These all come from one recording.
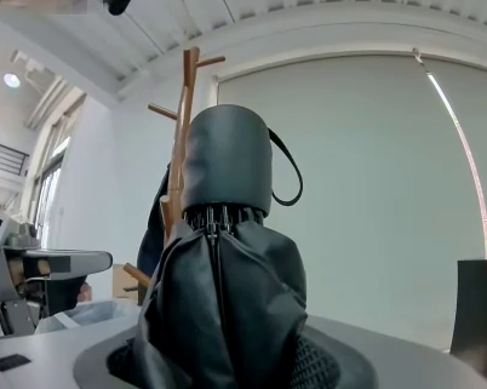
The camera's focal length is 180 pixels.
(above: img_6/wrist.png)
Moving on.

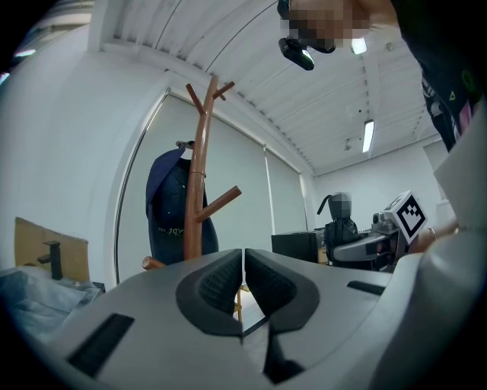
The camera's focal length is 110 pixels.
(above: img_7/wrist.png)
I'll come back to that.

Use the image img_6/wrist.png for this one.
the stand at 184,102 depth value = 17 inches
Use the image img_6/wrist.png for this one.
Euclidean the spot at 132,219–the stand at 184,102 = 44 inches
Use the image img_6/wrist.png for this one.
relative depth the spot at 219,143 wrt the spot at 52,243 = -61 inches
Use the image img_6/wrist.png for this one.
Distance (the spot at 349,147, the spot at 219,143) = 48 inches
